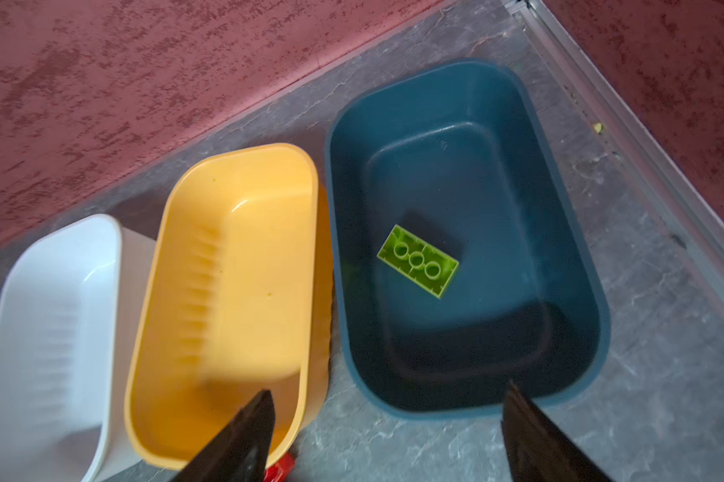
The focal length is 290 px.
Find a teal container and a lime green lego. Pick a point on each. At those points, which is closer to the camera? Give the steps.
Teal container: pixel (440, 162), depth ≈ 28.2 cm
Lime green lego: pixel (415, 258), depth ≈ 24.6 cm
Comparison: 24.6 < 28.2
Closer: lime green lego
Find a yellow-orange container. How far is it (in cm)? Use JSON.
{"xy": [238, 301], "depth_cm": 29.9}
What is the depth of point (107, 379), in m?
0.238
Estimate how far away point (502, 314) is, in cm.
23.2
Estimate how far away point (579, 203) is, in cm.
24.3
